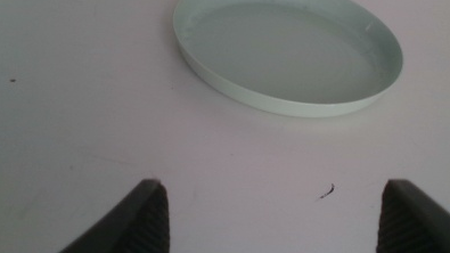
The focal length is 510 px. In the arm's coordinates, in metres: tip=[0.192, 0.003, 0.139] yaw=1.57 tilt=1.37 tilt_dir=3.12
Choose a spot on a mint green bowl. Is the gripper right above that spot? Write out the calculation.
Mint green bowl: at (285, 42)
Spot straight below the gripper: below the image
Error right in the image: about 0.037 m
Error up in the image: about 0.299 m
Image right, in the arm's axes = (cos(yaw), sin(yaw)) = (cos(1.57), sin(1.57)) = (0.001, 1.000)
Image up, in the arm's axes = (-sin(yaw), cos(yaw)) = (-1.000, 0.001)
Move = error right * image right + error up * image up = 0.037 * (0.001, 1.000) + 0.299 * (-1.000, 0.001) = (-0.299, 0.037) m
Goal = tip + move = (0.192, 0.003) + (-0.299, 0.037) = (-0.107, 0.040) m
Distance to move = sqrt((-0.299)^2 + 0.037^2) = 0.301 m
Lined up (within 0.02 m)? 0.301 >= 0.02, so no
